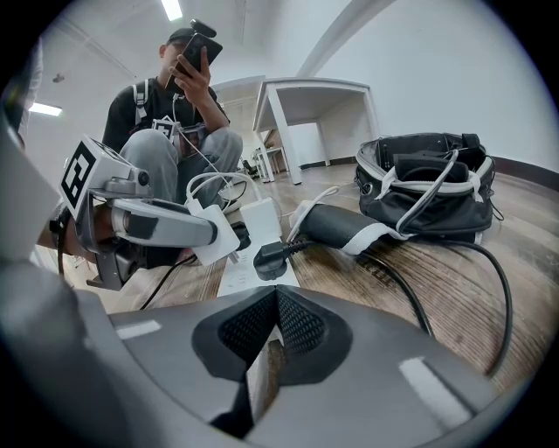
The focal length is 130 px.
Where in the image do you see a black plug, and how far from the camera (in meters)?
(269, 259), 0.133 meters

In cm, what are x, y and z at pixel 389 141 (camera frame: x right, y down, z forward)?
(39.5, -28.7, 34.9)

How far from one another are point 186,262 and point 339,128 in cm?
200.2

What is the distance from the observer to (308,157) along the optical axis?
2.462 meters

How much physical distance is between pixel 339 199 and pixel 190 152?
0.537 meters

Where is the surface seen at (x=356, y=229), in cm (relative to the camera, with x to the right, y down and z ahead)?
(6.0, 0.7, 9.3)

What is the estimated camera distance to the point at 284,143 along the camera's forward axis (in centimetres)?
82.9

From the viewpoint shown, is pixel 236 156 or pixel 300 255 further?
pixel 236 156

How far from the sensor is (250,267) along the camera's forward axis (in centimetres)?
16.2

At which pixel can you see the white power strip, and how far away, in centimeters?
(244, 268), 16.3 centimeters

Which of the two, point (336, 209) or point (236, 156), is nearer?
point (336, 209)

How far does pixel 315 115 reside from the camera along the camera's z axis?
152.0 cm

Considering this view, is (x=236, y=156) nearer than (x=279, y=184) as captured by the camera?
Yes

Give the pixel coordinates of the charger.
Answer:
(222, 236)

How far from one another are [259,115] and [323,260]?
1.467 m

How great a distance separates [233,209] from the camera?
2.257ft

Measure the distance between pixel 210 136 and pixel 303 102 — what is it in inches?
44.39

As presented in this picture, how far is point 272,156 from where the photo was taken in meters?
4.349

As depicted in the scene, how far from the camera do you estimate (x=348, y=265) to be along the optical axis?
0.507ft

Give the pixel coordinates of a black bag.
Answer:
(429, 186)

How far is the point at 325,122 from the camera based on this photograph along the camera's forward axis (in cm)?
159.3

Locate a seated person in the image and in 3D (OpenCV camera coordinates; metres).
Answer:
(216, 150), at (-0.221, -0.244, 0.402)
